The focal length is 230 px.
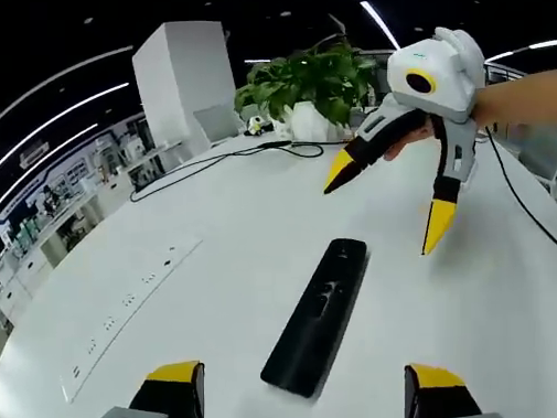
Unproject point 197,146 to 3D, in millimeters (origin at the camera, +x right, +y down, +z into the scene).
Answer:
(-1021, -818, 2769)

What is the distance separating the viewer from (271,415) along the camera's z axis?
4.12 inches

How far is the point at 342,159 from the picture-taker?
227 mm

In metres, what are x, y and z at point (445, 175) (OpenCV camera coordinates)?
(0.137, -0.034, 0.159)

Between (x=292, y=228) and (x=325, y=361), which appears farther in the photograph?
(x=292, y=228)

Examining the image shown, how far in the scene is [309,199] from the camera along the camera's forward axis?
1.132 ft

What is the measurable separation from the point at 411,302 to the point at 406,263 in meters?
0.047

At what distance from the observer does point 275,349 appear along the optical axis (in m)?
0.140

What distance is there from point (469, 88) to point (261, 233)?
27.5 centimetres

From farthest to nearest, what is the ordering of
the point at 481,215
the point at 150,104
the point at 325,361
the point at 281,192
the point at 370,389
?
1. the point at 150,104
2. the point at 281,192
3. the point at 481,215
4. the point at 325,361
5. the point at 370,389

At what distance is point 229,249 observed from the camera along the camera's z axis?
0.918ft

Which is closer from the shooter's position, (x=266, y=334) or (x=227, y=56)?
(x=266, y=334)

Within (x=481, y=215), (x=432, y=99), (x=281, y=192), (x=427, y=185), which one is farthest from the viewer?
(x=281, y=192)

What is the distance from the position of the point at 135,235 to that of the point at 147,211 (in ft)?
0.397

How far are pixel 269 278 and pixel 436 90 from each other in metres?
0.227

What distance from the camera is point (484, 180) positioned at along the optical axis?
0.291 metres

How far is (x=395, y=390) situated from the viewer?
9.7 cm

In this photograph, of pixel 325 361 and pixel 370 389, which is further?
pixel 325 361

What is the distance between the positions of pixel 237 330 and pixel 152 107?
144.43 inches

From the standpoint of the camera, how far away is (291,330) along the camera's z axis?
15.1 cm

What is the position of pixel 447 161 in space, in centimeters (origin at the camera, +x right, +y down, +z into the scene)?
(14.1, -4.8, 16.0)

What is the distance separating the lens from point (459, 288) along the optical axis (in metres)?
0.146

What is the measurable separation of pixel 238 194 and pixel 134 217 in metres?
0.319
